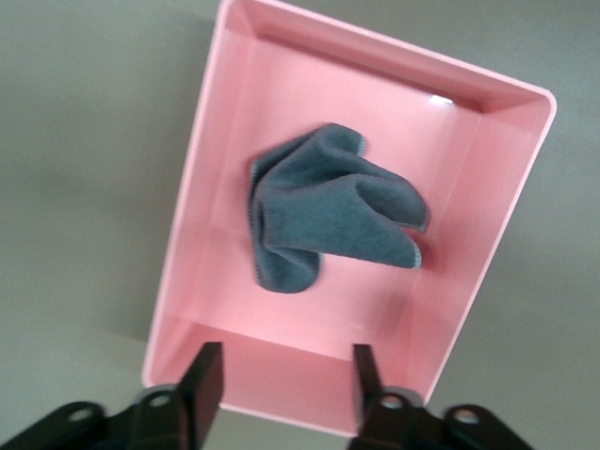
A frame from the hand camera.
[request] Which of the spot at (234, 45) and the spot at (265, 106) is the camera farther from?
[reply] The spot at (265, 106).
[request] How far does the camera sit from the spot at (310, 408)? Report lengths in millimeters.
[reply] 382 mm.
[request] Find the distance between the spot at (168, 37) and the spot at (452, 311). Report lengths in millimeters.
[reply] 347 mm.
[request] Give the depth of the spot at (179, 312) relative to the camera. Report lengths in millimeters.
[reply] 401 mm.
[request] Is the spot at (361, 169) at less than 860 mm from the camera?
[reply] Yep.
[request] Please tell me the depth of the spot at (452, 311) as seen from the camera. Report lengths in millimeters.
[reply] 349 mm.
